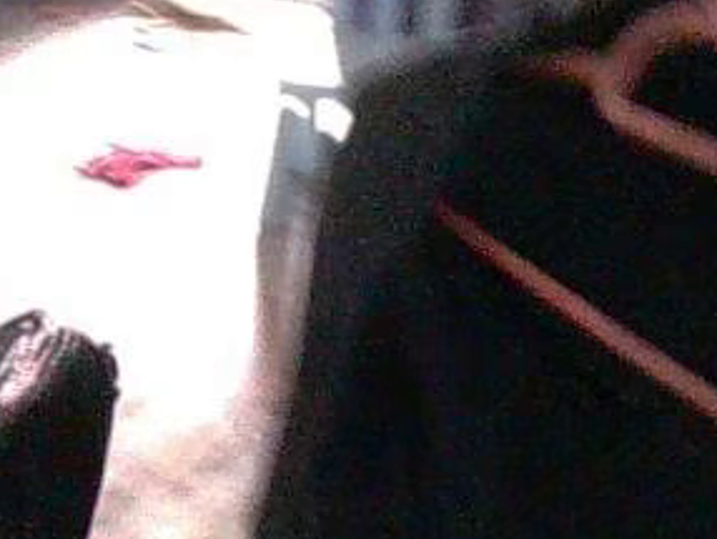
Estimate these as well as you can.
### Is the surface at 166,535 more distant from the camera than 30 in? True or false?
true

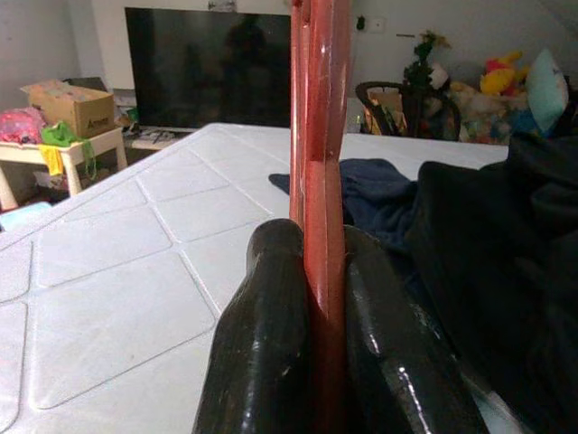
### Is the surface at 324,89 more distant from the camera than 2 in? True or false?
true

